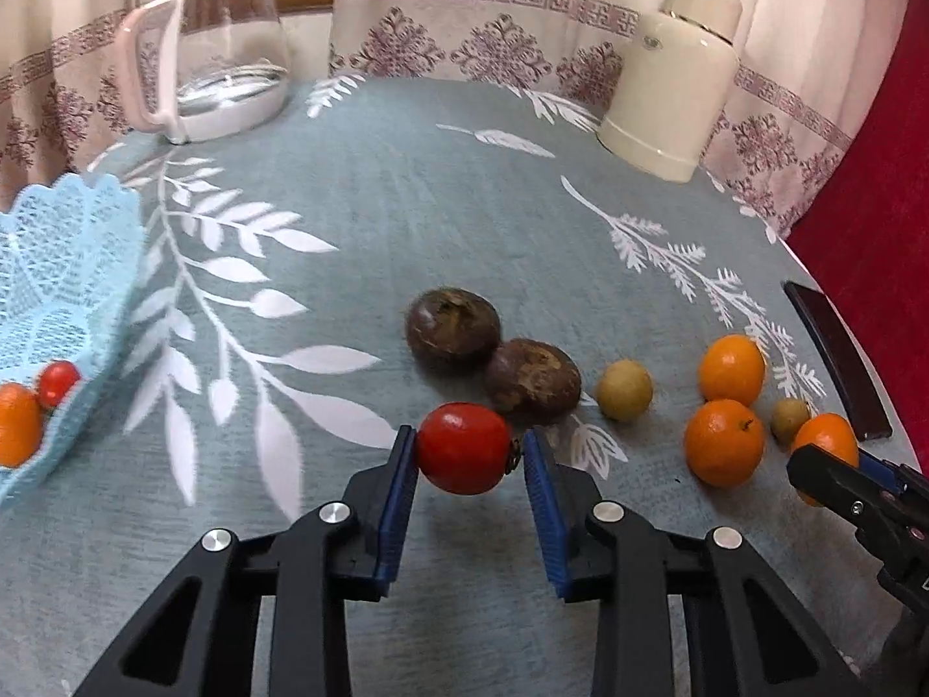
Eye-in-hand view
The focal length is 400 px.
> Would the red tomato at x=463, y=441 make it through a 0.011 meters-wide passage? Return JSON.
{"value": false}
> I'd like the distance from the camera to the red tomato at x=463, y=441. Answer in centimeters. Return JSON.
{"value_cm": 10.8}
